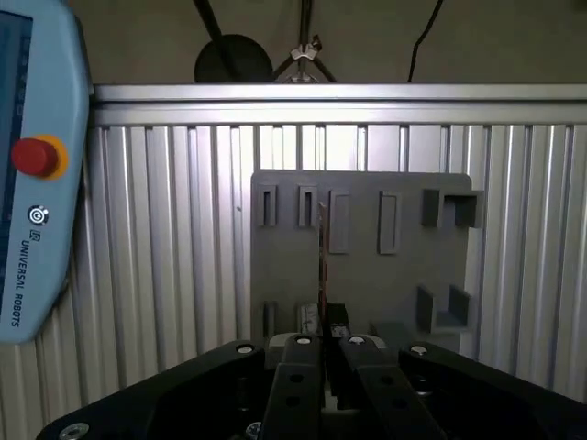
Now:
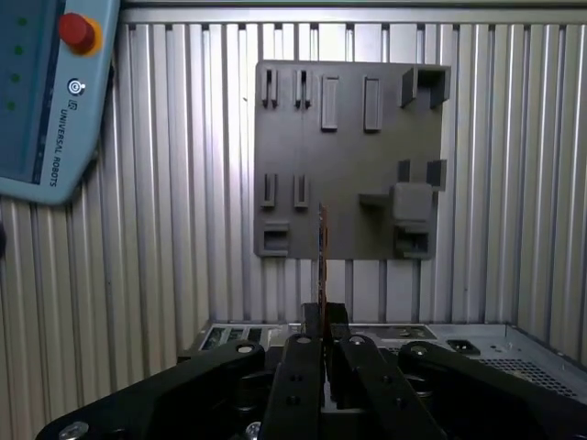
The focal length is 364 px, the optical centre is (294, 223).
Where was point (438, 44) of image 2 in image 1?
[466, 148]
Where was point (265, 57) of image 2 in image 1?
[262, 166]
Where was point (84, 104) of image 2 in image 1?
[49, 235]
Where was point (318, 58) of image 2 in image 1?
[325, 164]
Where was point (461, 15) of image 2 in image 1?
[494, 114]
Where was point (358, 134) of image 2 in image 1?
[371, 256]
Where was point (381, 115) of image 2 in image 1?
[398, 236]
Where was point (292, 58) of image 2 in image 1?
[294, 166]
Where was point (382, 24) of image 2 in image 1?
[400, 125]
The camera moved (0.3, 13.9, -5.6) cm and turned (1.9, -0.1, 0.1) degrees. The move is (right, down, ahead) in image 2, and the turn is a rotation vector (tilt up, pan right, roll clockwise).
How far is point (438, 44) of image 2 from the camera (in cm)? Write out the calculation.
Match in image 1: (466, 148)
Lens distortion: small
With the camera's turn undone = (466, 148) rotated by (-1.9, 0.1, -0.1) degrees = (466, 160)
Shift in y = 160 - 44 = 116 px
Pixels from centre = 160 - 223 = -63 px
Depth = (focal length * move down - pixels from centre * move ahead) / shift = (364 * 13.9 - (-63) * (-5.6)) / 116 = (5059.6 - 352.8) / 116 = 4706.8 / 116 = 40.6 cm
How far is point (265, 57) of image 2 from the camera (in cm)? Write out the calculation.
Match in image 1: (262, 166)
Lens distortion: small
With the camera's turn undone = (262, 166) rotated by (-1.9, 0.1, -0.1) degrees = (263, 178)
Shift in y = 178 - 57 = 121 px
Pixels from centre = 178 - 223 = -45 px
Depth = (focal length * move down - pixels from centre * move ahead) / shift = (364 * 13.9 - (-45) * (-5.6)) / 121 = (5059.6 - 252) / 121 = 4807.6 / 121 = 39.7 cm
